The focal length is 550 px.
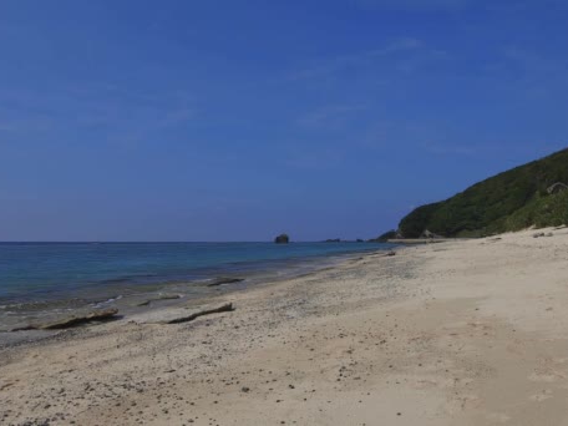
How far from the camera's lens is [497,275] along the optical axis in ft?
56.2

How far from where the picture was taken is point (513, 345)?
809cm

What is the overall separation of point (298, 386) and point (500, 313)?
16.7ft

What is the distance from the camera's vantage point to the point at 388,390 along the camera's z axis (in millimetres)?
6719

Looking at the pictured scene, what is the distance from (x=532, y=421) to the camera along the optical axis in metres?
5.41

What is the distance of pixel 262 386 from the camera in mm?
7385

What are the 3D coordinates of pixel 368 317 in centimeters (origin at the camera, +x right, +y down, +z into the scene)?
(182, 226, 1206)

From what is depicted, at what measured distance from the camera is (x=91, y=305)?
70.3 ft

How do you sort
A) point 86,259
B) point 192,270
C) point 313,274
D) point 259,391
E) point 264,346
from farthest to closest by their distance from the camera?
point 86,259
point 192,270
point 313,274
point 264,346
point 259,391

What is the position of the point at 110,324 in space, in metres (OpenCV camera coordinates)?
(-5.06, 3.25, 15.91)

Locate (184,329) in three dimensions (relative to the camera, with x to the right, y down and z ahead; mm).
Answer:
(-2450, 2881, 13569)

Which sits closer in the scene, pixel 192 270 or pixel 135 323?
pixel 135 323

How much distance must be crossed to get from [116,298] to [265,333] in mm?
14088

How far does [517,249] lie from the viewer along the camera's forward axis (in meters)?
28.7

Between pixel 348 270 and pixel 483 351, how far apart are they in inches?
970

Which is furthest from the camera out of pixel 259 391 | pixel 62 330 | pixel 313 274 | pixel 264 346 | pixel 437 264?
pixel 313 274

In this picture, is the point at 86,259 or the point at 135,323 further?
the point at 86,259

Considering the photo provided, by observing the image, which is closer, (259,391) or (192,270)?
(259,391)

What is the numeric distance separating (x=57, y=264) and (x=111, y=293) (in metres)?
30.6

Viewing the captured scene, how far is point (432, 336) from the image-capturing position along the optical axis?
9271mm

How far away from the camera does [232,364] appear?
8.88 metres

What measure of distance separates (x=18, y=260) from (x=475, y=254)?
5348 cm

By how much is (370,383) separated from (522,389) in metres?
1.78
